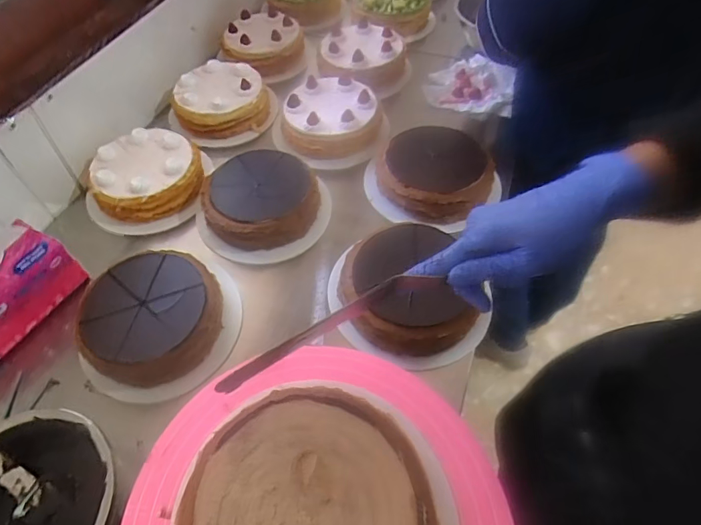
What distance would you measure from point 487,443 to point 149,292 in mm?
966

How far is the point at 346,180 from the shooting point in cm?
75.6

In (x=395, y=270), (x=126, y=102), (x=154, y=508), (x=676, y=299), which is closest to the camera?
(x=154, y=508)

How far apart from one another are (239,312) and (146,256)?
0.489 ft

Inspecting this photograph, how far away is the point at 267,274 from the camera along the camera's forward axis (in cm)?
64.6

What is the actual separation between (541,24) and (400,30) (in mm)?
351

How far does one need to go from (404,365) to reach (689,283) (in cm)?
114.3

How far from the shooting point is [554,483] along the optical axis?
17.55 inches

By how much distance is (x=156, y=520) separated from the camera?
0.352 metres

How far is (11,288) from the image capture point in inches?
20.62

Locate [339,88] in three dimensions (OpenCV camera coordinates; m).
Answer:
(-0.022, -0.321, 0.813)

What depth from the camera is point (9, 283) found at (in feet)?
1.708

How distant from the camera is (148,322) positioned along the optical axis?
53.2cm

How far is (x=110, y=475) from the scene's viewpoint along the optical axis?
42.2cm

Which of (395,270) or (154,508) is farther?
(395,270)

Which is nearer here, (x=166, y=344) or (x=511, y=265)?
(x=511, y=265)

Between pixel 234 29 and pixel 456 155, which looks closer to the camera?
pixel 456 155

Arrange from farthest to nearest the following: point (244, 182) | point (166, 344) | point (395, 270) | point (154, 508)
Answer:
point (244, 182) → point (395, 270) → point (166, 344) → point (154, 508)

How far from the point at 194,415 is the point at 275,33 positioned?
81.1 centimetres

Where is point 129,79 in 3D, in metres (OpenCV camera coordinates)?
(-0.402, -0.333, 0.773)

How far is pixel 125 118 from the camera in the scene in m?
0.768

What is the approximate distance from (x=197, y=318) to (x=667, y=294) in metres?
1.331

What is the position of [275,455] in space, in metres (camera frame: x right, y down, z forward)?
(-0.055, 0.139, 0.326)
